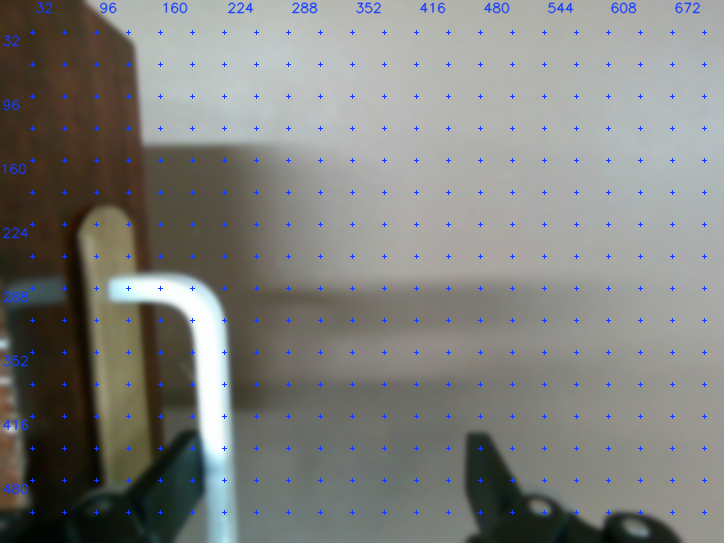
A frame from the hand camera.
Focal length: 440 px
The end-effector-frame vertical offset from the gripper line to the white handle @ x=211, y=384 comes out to 0.031 meters up.
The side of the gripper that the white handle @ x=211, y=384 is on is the left.
